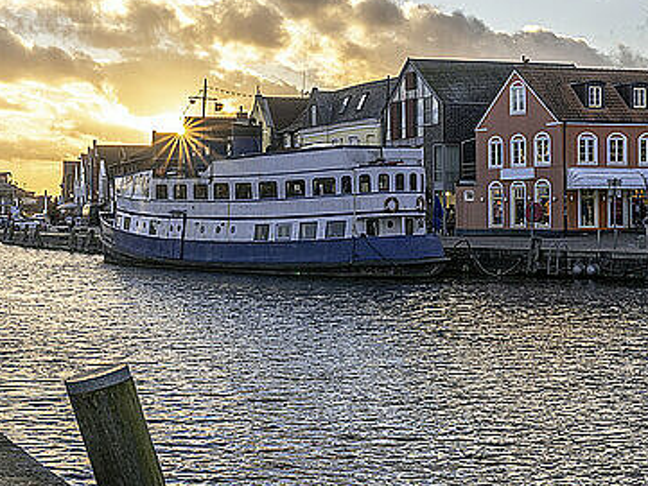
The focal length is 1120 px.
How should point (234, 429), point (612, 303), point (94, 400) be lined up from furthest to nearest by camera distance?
point (612, 303) > point (234, 429) > point (94, 400)

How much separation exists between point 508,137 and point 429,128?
9009mm

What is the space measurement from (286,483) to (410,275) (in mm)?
35481

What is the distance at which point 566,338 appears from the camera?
28.8m

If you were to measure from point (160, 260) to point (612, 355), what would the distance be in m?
37.6

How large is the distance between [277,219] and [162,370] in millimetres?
29262

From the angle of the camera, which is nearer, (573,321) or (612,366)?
(612,366)

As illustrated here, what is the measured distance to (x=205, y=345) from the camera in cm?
2765

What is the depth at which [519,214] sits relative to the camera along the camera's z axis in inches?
2638

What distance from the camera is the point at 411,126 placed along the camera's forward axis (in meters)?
77.4

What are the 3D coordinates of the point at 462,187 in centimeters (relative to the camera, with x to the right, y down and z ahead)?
(877, -355, 7189)

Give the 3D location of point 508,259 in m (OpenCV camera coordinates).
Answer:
(8.09, 0.70, 49.79)

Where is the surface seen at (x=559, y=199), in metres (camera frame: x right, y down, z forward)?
(13.25, -2.44, 64.09)

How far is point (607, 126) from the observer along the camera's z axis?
65295 millimetres

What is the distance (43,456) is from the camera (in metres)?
14.5

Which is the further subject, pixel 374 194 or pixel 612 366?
pixel 374 194

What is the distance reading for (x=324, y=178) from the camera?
5029cm

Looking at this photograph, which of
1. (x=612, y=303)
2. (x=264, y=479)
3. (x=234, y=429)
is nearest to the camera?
(x=264, y=479)

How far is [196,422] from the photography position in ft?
57.1

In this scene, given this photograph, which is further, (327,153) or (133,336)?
(327,153)

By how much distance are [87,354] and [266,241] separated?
2694 centimetres

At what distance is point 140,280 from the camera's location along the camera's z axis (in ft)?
172

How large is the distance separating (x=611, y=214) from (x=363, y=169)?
21.3m
